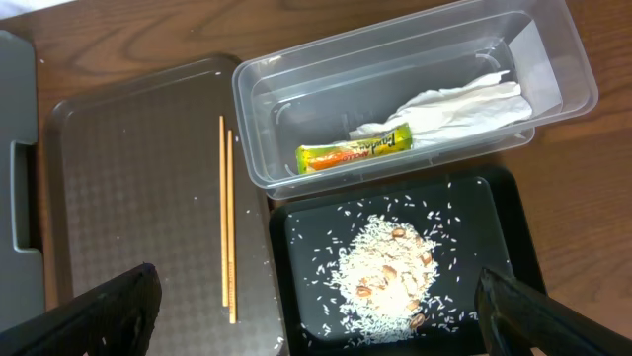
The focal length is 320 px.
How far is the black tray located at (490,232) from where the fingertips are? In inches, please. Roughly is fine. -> Approximately 13 in.
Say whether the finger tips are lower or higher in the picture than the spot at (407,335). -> Higher.
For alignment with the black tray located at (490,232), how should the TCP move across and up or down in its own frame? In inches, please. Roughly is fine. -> Right 8 in; down 5 in.
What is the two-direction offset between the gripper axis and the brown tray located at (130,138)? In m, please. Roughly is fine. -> Left 0.25 m; down 0.06 m.
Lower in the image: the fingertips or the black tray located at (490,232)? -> The fingertips.
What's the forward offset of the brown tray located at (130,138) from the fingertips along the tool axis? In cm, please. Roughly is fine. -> Approximately 35 cm.
